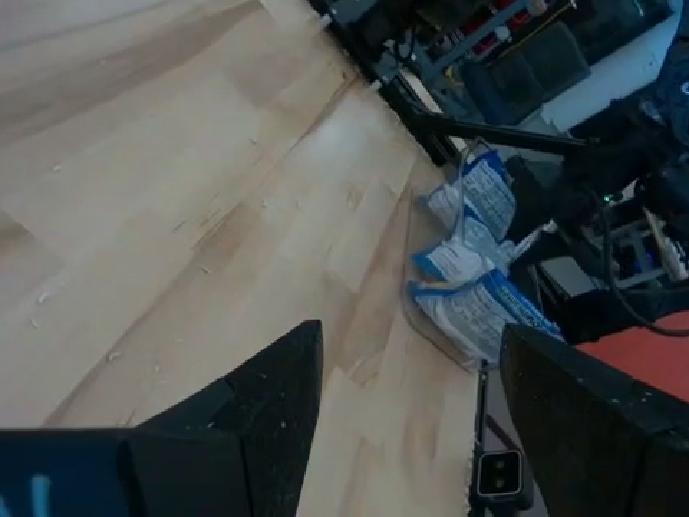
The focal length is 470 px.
the spot at pixel [437, 372] range from camera - 19.1 inches
closer to camera (the spot at pixel [362, 339] vs the spot at pixel [524, 25]) - The spot at pixel [362, 339]
estimated depth of the spot at pixel [251, 366] - 3.2 inches
camera-to-spot at pixel [170, 140] distance - 14.0 inches
the spot at pixel [6, 237] distance from lens - 9.8 inches
the spot at pixel [191, 164] z-depth - 14.2 inches
